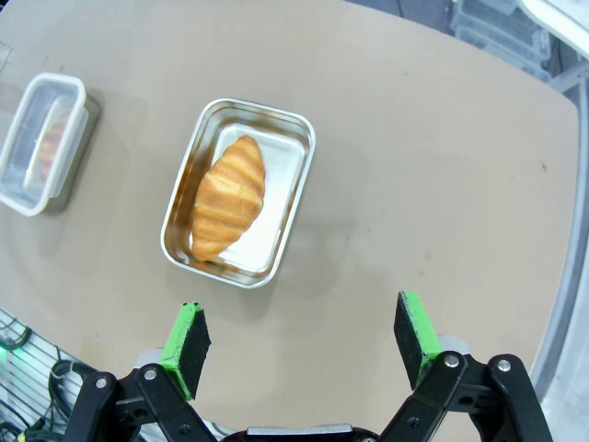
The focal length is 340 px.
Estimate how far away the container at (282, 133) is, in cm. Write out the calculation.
Actual size: about 19.1 cm
Opposite edges: (211, 277), (263, 105)
Apparent size = sqrt((263 - 211)^2 + (277 - 105)^2) = 180 px
Distance = focal length * actual size / apparent size = 340 * 19.1 / 180 = 36.1 cm
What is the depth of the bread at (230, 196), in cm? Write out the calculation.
Actual size: about 11.8 cm
Opposite edges: (192, 243), (261, 159)
Apparent size = sqrt((261 - 192)^2 + (243 - 159)^2) = 109 px
Distance = focal length * actual size / apparent size = 340 * 11.8 / 109 = 36.8 cm
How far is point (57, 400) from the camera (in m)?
1.245
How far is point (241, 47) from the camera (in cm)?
39.3
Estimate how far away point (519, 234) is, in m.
0.373
